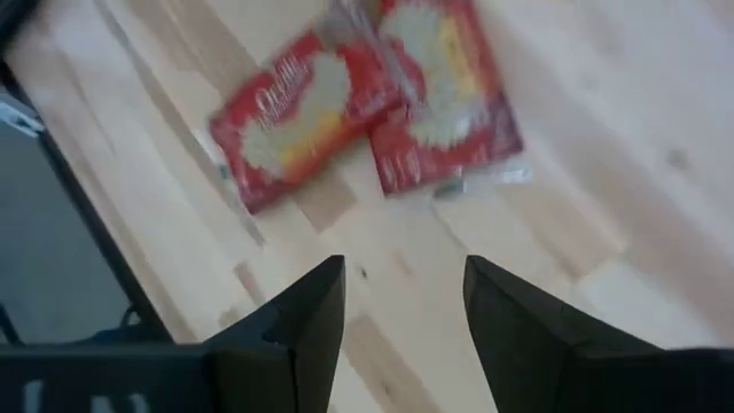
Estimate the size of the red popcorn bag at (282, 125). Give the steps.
Real size ~ 16.9 cm
Endpoints: (230, 171), (379, 43)
Apparent size = sqrt((379 - 230)**2 + (171 - 43)**2) = 196 px
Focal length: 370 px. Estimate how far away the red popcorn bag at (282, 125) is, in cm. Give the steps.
Depth = focal length * real size / apparent size = 370 * 16.9 / 196 = 31.9 cm
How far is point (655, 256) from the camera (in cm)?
24.9
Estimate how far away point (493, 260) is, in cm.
28.0
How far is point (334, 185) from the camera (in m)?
0.318
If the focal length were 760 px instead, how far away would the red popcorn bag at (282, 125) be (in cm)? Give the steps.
Depth = focal length * real size / apparent size = 760 * 16.9 / 196 = 65.5 cm
